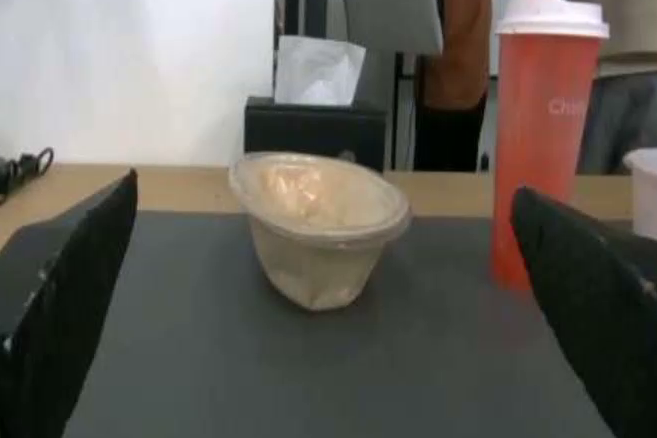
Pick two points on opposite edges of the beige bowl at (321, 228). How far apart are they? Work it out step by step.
Real size ≈ 15.6 cm
Endpoints: (233, 166), (374, 265)
Size in the image = sqrt((374 - 233)^2 + (265 - 166)^2) = 172 px
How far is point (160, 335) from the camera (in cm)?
35.7
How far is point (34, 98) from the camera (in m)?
0.786
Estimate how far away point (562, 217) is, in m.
0.104
